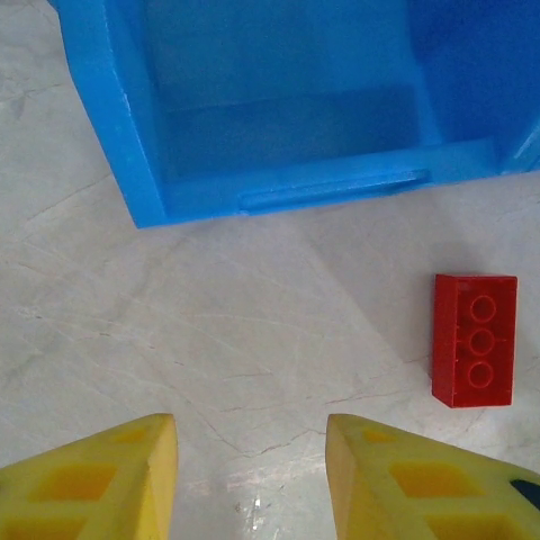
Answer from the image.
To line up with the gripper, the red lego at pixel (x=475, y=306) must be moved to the left in this image.
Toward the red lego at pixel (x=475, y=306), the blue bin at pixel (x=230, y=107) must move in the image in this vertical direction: down.
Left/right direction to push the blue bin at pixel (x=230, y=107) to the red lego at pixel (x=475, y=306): right.
